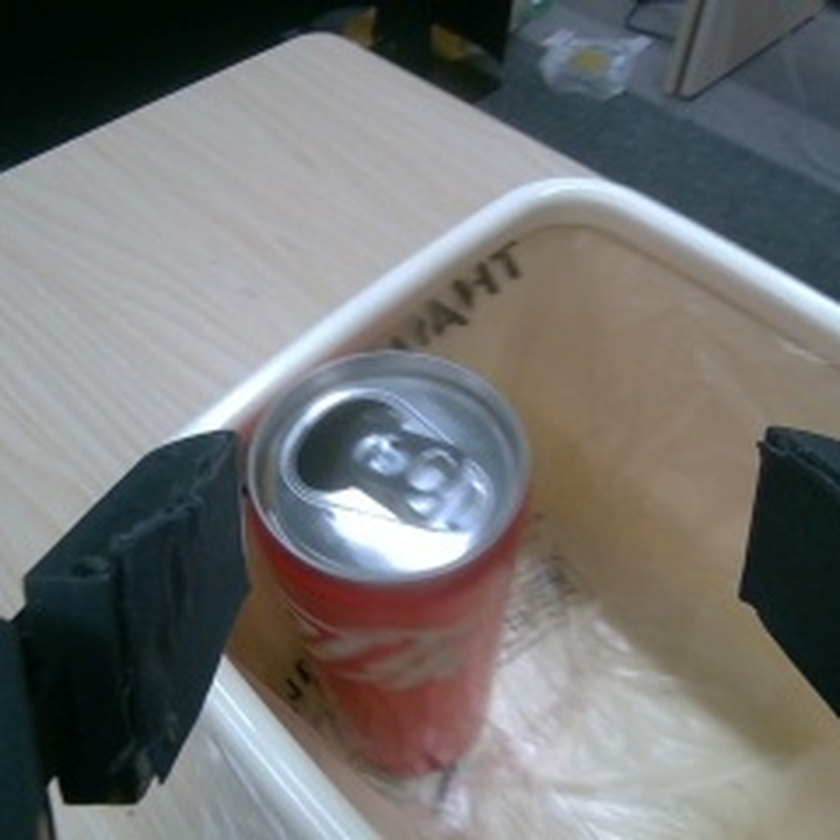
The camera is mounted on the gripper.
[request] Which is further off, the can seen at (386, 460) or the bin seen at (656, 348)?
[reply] The bin
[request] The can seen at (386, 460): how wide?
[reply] 0.046 metres
